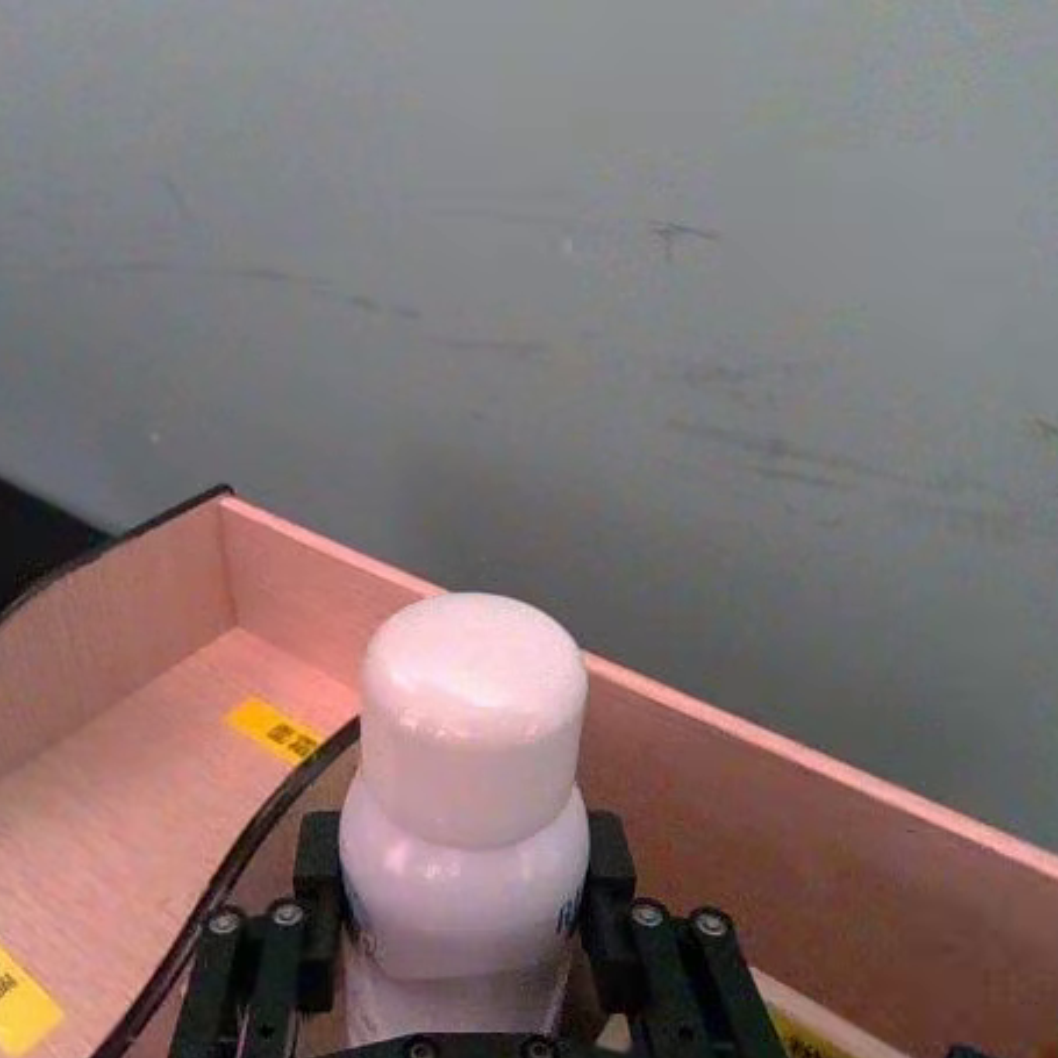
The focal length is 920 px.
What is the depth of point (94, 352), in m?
0.488
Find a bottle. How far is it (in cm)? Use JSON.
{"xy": [461, 815], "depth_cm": 13.0}
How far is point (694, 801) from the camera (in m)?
0.232
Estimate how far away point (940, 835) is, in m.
0.191
